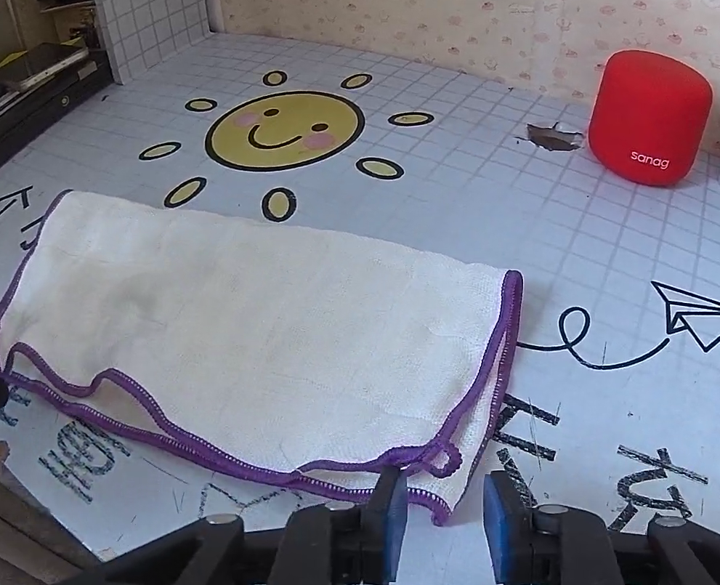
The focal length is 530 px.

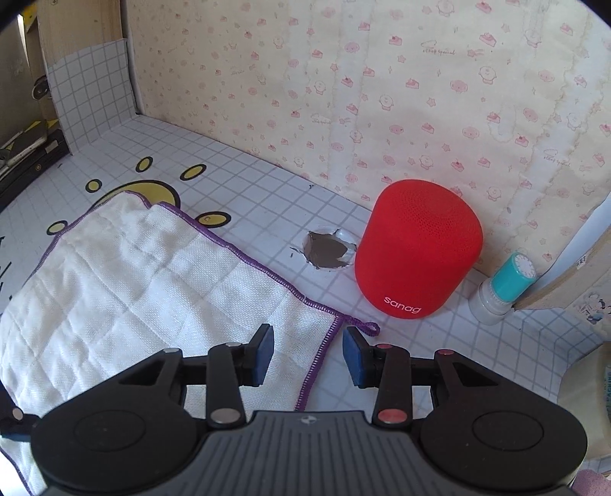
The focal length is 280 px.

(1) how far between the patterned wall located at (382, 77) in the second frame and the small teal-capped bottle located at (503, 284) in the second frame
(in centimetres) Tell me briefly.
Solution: About 17.7 cm, straight-line.
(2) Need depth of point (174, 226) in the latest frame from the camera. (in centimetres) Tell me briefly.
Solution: 23.4 cm from the camera.
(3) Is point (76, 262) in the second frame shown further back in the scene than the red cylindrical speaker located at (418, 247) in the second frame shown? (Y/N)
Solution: Y
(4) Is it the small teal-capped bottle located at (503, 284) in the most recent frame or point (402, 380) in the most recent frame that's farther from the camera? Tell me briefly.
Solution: The small teal-capped bottle located at (503, 284) in the most recent frame is further away.
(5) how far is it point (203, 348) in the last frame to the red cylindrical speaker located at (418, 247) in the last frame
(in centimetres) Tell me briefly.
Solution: They're about 14.8 cm apart.
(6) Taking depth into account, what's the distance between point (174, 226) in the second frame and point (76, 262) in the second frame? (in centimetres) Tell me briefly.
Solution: 10.6 cm
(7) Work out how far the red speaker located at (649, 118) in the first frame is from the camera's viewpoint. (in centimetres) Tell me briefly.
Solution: Estimated at 29.2 cm.
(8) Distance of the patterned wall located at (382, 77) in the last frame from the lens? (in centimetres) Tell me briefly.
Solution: That's 16.9 cm.
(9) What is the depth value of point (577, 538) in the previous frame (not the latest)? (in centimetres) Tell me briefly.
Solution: About 7.5 cm.
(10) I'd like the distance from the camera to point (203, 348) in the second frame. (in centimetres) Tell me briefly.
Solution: I'd say 17.5 cm.
